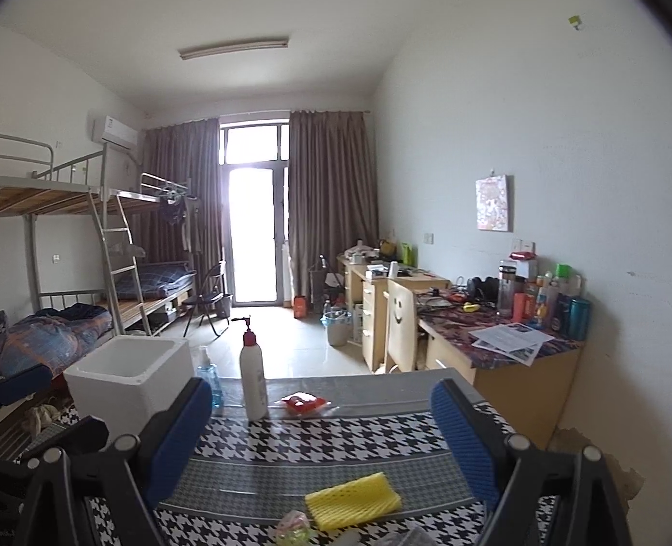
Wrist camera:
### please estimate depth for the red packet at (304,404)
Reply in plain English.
The red packet at (304,404) sits about 0.490 m away.

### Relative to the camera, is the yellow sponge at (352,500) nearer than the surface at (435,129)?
Yes

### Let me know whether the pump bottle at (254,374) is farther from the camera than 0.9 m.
No

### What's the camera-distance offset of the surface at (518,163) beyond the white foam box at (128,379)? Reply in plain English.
It's 0.838 m farther away.

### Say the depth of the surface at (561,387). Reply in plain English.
Depth: 0.784 m.

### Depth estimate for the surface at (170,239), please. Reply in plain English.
Roughly 3.474 m.

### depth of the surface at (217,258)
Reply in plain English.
Its depth is about 3.569 m.

